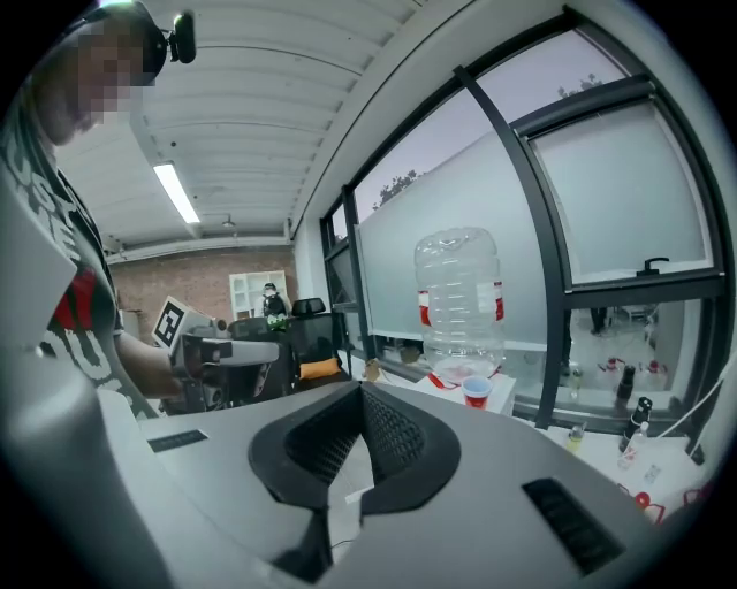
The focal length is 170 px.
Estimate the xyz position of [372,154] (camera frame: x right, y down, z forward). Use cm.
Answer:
(6.4, -140.5, 146.6)

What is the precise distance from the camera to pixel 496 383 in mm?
437

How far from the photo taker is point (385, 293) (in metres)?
1.687

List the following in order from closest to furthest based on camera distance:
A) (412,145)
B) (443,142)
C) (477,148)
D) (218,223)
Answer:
(477,148) → (443,142) → (412,145) → (218,223)

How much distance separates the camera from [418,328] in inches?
53.91

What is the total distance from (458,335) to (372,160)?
1848 mm

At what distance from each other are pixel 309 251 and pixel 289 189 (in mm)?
973

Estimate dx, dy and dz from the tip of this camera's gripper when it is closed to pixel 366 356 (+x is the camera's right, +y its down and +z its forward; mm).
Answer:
(14, 675, 1878)

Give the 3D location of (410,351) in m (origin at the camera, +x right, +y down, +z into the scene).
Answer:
(0.439, 0.566, 1.647)

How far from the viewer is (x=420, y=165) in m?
1.103

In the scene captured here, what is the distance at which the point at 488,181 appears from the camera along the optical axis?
740 millimetres

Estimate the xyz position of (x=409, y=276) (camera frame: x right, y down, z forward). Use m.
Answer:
(0.352, -0.146, 1.386)

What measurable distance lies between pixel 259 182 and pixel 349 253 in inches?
62.13

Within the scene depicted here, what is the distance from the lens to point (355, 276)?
1.951m

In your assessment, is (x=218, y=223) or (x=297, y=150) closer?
(x=297, y=150)

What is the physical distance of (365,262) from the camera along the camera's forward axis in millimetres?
1902

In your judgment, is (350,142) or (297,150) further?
(297,150)

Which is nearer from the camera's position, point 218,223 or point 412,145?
point 412,145

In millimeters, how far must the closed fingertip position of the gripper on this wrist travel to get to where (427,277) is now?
395

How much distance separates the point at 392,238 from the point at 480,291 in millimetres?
1225

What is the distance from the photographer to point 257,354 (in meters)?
0.184

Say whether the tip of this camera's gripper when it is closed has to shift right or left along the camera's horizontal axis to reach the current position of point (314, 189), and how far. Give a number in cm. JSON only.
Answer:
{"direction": "left", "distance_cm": 65.8}

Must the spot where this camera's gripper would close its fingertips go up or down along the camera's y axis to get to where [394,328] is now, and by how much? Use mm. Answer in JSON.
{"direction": "down", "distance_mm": 274}

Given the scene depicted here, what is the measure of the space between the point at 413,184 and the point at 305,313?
1538mm

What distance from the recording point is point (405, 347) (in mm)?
1691

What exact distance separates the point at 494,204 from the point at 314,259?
2.401 metres

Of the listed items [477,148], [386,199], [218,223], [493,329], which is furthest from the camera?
[218,223]
